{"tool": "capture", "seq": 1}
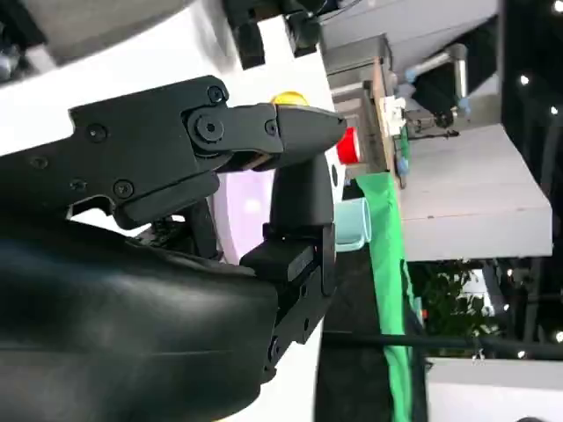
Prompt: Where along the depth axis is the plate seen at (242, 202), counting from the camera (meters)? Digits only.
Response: 0.37

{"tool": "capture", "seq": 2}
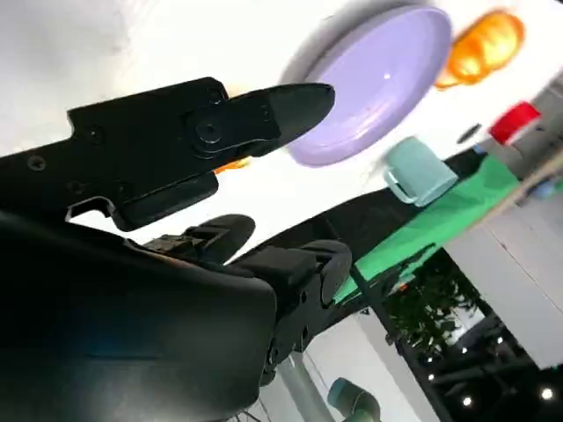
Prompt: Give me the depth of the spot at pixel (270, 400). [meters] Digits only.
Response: 1.73

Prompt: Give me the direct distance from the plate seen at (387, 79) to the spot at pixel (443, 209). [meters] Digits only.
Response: 0.72

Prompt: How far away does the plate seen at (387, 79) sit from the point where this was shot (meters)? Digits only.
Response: 0.39

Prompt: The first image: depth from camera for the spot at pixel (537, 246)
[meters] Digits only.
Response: 2.44

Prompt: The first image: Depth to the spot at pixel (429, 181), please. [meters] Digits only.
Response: 2.72

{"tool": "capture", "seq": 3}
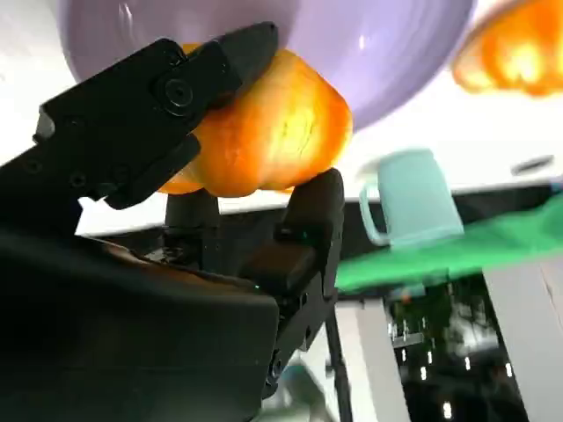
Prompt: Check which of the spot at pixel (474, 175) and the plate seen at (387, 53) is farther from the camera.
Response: spot at pixel (474, 175)

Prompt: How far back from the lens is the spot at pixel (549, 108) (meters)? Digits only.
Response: 0.33

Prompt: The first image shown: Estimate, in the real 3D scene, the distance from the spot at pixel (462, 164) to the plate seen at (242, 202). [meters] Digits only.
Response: 2.83

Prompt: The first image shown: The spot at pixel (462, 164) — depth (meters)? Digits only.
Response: 2.75

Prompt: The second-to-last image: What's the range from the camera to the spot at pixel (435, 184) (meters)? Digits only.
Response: 0.54

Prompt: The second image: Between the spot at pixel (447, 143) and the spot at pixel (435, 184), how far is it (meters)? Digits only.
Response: 0.22

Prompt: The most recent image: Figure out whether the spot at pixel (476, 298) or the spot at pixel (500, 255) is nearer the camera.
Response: spot at pixel (500, 255)

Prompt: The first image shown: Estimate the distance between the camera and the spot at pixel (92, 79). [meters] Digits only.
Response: 0.20

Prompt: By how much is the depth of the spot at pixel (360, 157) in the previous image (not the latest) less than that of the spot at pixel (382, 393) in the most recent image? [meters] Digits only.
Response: 1.68

